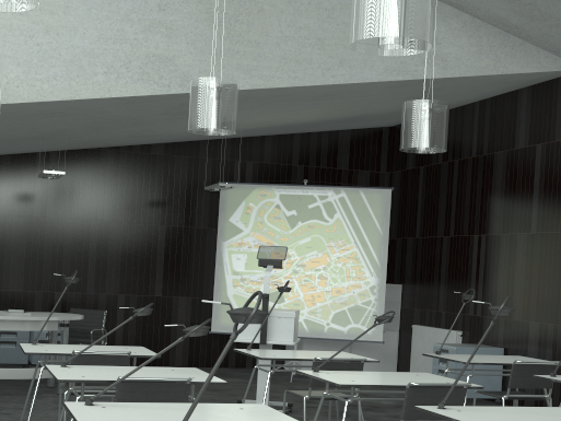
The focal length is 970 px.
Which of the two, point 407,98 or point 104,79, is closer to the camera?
point 104,79

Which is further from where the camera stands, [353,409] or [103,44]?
[353,409]

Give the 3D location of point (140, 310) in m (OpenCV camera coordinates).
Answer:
(-0.78, 0.55, 5.35)

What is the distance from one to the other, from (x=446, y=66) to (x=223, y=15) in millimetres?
2064

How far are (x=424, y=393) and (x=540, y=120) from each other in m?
5.25

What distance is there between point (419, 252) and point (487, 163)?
172cm

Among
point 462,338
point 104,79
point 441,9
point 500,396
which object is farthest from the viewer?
point 462,338

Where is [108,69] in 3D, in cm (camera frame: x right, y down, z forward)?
(-138, -113, 779)

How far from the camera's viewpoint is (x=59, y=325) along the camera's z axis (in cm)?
890

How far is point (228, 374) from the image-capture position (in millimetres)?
11443

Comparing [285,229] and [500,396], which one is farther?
[285,229]

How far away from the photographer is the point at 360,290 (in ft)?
37.0

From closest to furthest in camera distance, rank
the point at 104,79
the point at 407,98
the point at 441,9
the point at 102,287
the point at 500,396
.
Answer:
the point at 500,396 → the point at 104,79 → the point at 441,9 → the point at 407,98 → the point at 102,287

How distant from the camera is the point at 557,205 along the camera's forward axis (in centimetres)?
942

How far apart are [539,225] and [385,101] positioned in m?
1.98

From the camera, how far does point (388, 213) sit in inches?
446

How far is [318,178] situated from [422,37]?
8.50 m

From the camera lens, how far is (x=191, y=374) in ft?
17.6

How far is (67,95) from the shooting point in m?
7.67

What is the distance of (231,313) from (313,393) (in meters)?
4.29

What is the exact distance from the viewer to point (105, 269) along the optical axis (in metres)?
11.7

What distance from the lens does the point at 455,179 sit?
11.3 meters

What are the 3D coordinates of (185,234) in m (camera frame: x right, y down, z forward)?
(-1.18, 0.30, 12.02)
